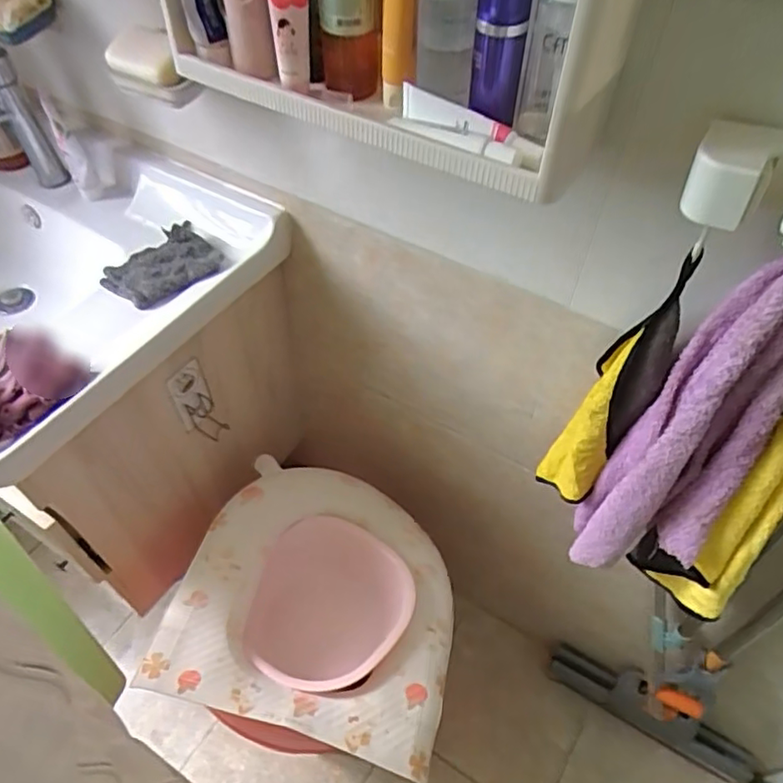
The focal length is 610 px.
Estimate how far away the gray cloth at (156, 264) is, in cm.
80.2
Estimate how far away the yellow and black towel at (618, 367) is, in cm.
62.3
